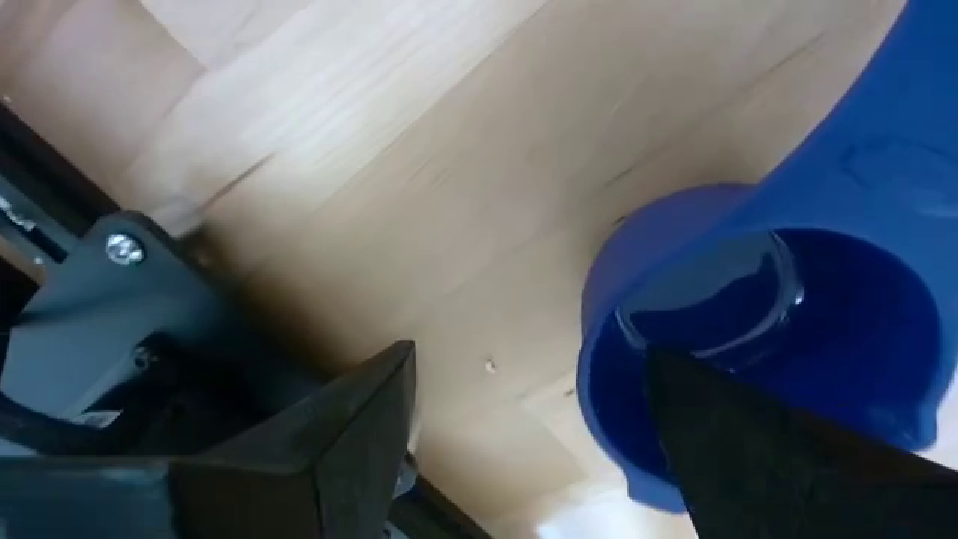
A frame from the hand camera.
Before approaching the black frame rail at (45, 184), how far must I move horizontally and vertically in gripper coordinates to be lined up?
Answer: You'd move 13.8 centimetres left and 3.2 centimetres up.
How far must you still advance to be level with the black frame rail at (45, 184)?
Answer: 4.3 centimetres or so.
